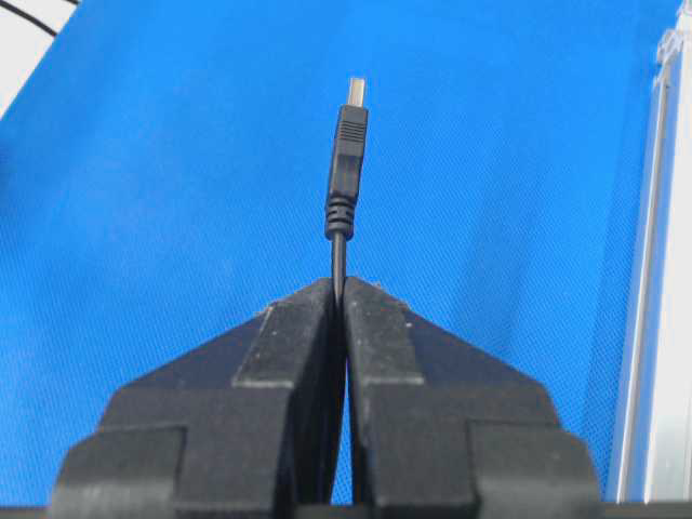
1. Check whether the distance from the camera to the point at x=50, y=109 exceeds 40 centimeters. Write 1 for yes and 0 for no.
0
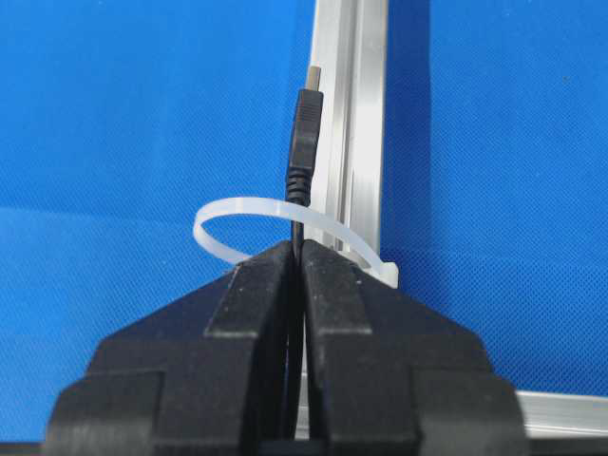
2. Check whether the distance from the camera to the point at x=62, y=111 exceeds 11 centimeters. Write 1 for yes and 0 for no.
1
